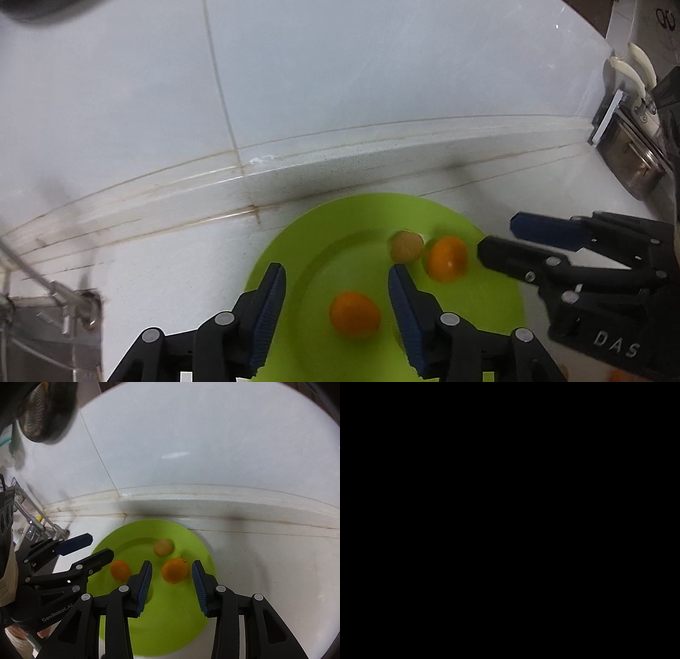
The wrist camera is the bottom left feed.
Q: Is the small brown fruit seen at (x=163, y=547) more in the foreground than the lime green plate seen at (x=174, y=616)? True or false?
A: false
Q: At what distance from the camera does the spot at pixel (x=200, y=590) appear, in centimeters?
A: approx. 8.2 cm
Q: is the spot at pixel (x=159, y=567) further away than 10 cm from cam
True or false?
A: true
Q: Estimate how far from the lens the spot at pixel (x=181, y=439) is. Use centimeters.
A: approx. 14.4 cm
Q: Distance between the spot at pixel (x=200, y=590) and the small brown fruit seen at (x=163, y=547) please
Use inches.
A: approx. 4.7 in
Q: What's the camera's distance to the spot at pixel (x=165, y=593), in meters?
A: approx. 0.166 m
